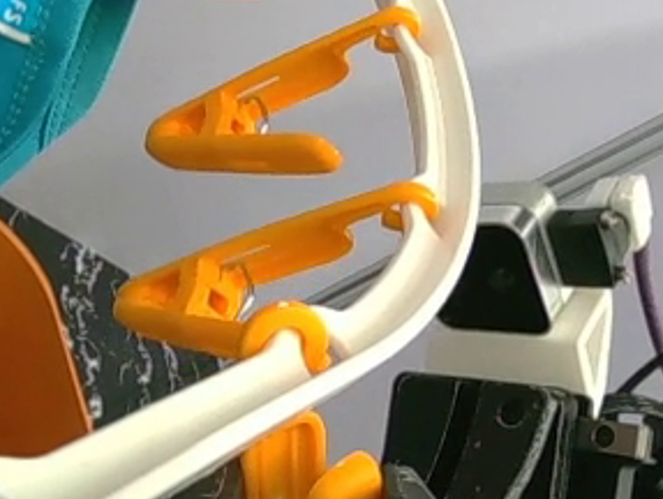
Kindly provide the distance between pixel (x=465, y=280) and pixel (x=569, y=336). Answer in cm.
Approximately 3.5 cm.
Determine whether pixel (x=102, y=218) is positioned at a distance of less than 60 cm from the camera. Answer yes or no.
no
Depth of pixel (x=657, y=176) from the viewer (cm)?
Estimated at 105.0 cm.
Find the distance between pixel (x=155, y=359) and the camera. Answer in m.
The depth is 1.019 m.
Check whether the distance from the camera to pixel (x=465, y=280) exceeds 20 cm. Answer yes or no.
yes
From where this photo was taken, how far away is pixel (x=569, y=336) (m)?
Maybe 0.266 m.
